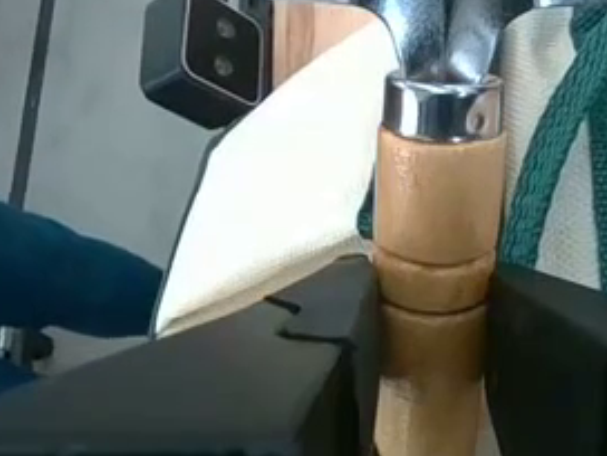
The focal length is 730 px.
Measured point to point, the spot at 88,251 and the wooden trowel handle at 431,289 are 890 millimetres apart.
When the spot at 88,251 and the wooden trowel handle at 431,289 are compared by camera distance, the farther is the spot at 88,251.
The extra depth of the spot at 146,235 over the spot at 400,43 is 1517 millimetres.
